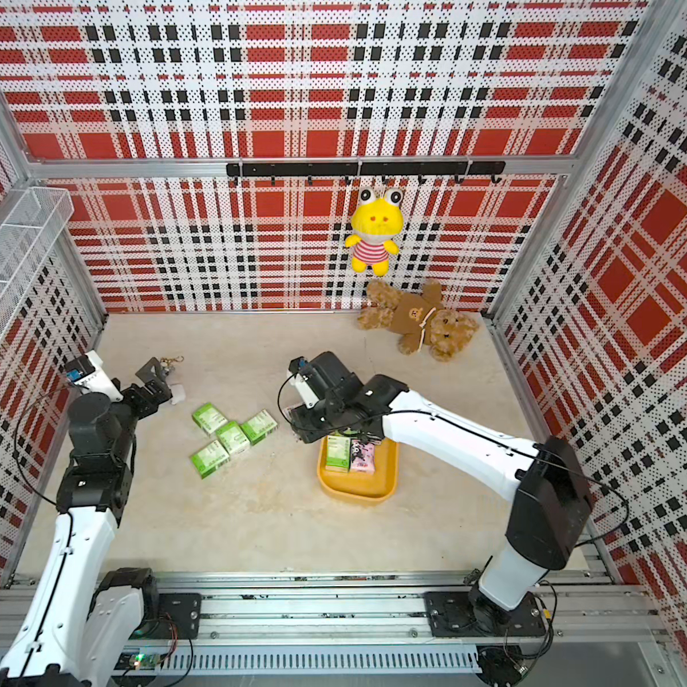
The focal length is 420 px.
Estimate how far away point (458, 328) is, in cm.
108.3
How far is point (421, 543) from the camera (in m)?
0.836
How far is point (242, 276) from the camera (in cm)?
119.9
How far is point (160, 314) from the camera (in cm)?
126.8
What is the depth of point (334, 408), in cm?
67.0
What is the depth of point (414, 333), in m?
1.125
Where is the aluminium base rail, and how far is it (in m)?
(261, 627), 0.743 m
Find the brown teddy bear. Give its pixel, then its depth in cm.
(421, 321), 111.3 cm
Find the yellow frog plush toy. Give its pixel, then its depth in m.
(372, 245), 1.003 m
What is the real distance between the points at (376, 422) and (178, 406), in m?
0.596
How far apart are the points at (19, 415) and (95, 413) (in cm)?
47.5
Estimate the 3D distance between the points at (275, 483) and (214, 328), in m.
0.499
